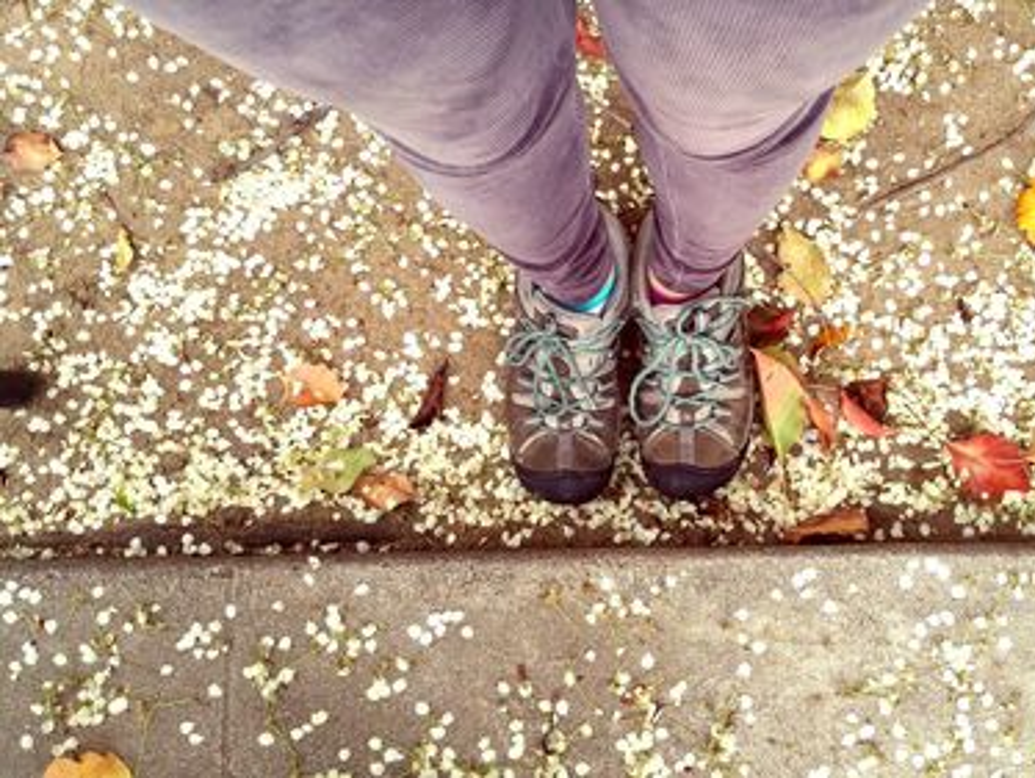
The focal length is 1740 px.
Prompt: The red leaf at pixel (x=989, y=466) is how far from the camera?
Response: approx. 157.4 centimetres

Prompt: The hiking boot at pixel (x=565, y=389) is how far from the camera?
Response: approx. 152.7 centimetres

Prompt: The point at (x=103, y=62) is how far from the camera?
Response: approx. 168.3 centimetres

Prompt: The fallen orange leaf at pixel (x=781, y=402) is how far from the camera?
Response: approx. 157.8 centimetres

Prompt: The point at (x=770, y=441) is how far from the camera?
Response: approx. 158.3 centimetres

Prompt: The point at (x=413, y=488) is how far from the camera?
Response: approx. 158.6 centimetres

